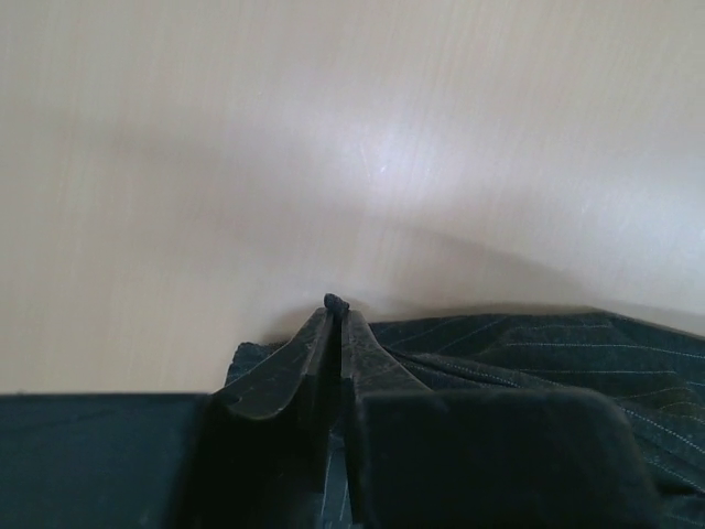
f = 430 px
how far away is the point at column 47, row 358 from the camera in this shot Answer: Somewhere near 30.0 centimeters.
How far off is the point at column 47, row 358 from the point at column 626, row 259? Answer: Straight line: 36.6 centimeters.
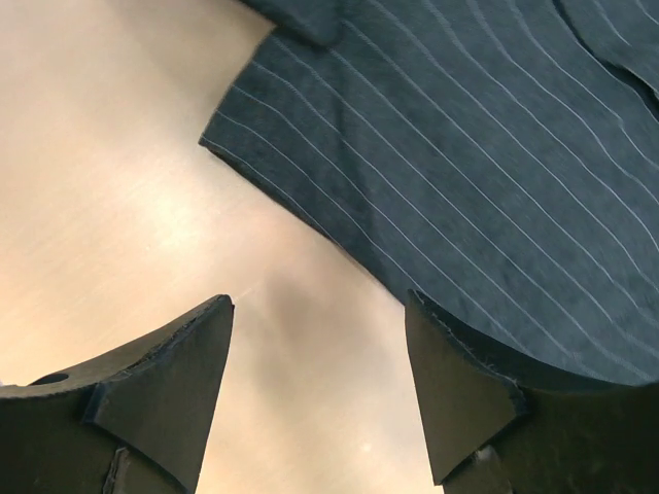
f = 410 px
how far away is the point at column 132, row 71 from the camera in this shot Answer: Somewhere near 17.2 centimeters.
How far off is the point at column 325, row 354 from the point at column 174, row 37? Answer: Straight line: 15.5 centimeters.
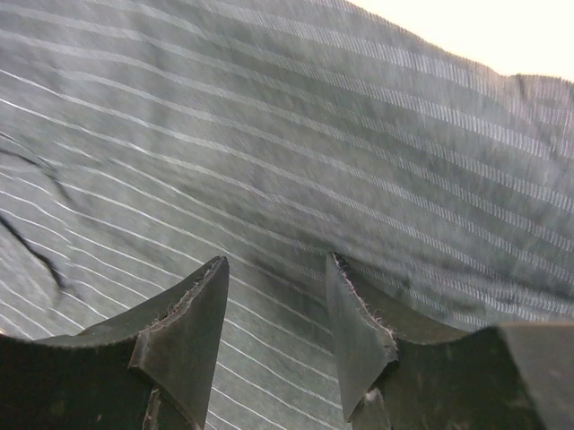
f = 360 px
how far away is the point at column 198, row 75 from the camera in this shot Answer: Somewhere near 15.1 centimeters.
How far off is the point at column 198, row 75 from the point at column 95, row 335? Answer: Straight line: 11.7 centimeters.
